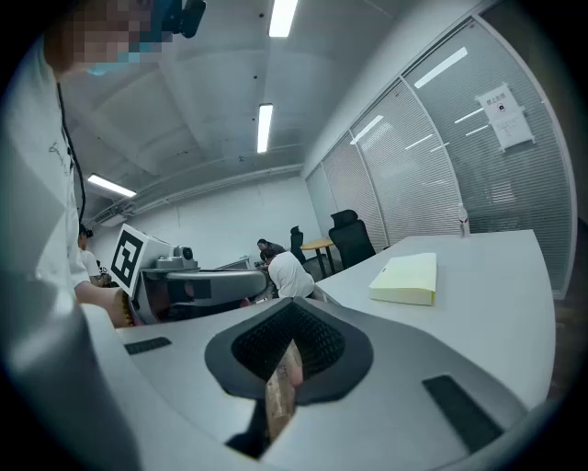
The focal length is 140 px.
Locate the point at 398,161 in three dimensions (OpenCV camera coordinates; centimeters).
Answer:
(122.3, -85.0, 132.9)

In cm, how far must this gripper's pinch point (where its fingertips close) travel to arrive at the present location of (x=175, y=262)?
15.7

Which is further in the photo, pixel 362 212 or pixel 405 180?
pixel 362 212

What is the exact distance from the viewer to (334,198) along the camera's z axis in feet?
9.389

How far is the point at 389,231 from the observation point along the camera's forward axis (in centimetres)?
178.5

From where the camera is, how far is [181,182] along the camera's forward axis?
3219 millimetres

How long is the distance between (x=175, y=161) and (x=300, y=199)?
142.96 inches

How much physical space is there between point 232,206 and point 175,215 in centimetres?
170.2

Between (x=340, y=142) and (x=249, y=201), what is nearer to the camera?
(x=340, y=142)

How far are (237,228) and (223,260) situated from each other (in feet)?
3.058

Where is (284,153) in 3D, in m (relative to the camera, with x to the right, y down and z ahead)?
(-0.316, -2.217, 3.561)

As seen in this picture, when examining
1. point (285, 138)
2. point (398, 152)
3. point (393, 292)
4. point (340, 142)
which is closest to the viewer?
point (393, 292)

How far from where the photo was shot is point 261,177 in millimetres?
3623

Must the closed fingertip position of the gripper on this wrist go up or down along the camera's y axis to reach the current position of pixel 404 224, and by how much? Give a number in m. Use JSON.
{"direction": "up", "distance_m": 0.164}

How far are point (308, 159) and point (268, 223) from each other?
1986 millimetres

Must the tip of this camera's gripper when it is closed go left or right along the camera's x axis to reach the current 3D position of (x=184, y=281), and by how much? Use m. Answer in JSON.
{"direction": "left", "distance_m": 0.109}

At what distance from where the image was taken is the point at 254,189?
12.191 feet

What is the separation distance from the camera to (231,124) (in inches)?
94.20

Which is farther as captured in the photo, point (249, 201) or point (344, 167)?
point (249, 201)

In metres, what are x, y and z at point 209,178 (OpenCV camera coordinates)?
(-2.428, -1.523, 3.431)

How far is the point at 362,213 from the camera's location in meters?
2.212

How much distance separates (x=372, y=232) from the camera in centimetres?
209.9

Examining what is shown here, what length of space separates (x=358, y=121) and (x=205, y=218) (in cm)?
398.2

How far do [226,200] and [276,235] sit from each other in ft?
5.545

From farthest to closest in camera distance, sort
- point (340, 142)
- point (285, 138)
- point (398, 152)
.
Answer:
point (285, 138) > point (340, 142) > point (398, 152)

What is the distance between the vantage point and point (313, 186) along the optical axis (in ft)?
11.827

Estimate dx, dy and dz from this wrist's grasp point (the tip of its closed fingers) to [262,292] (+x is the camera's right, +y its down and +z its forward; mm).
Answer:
(-31, 15, 41)
